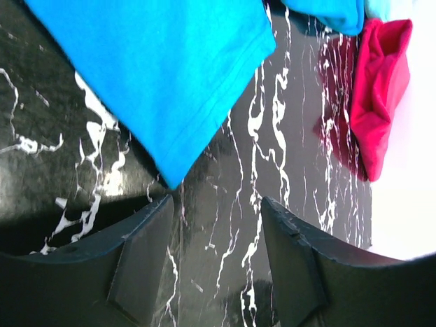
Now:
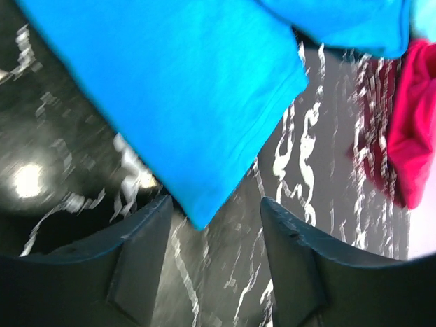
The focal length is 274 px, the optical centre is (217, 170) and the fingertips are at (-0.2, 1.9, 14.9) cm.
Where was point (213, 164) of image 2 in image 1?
[183, 116]
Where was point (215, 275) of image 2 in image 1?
[194, 239]
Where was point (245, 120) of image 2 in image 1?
[215, 74]
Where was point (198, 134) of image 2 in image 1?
[166, 84]
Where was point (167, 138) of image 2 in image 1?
[133, 85]
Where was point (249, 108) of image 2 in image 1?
[219, 62]
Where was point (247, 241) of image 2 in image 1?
[225, 202]
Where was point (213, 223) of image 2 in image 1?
[188, 179]
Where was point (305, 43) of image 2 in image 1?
[271, 7]
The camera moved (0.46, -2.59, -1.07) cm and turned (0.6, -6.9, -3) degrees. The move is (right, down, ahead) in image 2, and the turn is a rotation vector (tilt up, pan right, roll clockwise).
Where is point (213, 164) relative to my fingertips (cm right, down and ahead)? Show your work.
Same point in image 1: (183, 116)
Lens distortion: small
With the camera's turn undone = (183, 116) rotated by (-0.6, 6.9, 3) degrees = (219, 119)
Parallax in y = 119 - 164 = -45 px
Pixels from centre = 119 - 170 = -51 px
Depth = (focal length * move down - pixels from centre * move ahead) / parallax = (274 * (-2.59) - (-51) * (-1.07)) / (-45) = (-709.66 - 54.57) / (-45) = -764.23 / (-45) = 17.0 cm
Right of the camera = (x - centre x) * depth / focal length = (213 - 217) * 17.0 / 274 = -0.2 cm
Down from the camera = (y - centre y) * depth / focal length = (164 - 170) * 17.0 / 274 = -0.4 cm
Offset = (right, down, depth) - fingertips = (-0.2, -0.4, 17.0) - (-0.2, 1.9, 14.9) = (0.0, -2.3, 2.1) cm
Between the fingers? no
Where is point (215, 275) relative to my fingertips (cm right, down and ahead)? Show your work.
Same point in image 1: (194, 239)
Lens distortion: small
With the camera's turn undone = (194, 239) rotated by (-0.6, 6.9, 3) degrees = (223, 241)
Parallax in y = 241 - 275 = -34 px
Pixels from centre = 241 - 170 = 71 px
Depth = (focal length * move down - pixels from centre * move ahead) / parallax = (274 * (-2.59) - 71 * (-1.07)) / (-34) = (-709.66 - (-75.97)) / (-34) = -633.69 / (-34) = 18.6 cm
Right of the camera = (x - centre x) * depth / focal length = (215 - 217) * 18.6 / 274 = -0.1 cm
Down from the camera = (y - centre y) * depth / focal length = (275 - 170) * 18.6 / 274 = 7.1 cm
Offset = (right, down, depth) - fingertips = (-0.1, 7.1, 18.6) - (-0.2, 1.9, 14.9) = (0.1, 5.2, 3.7) cm
Between the fingers? no
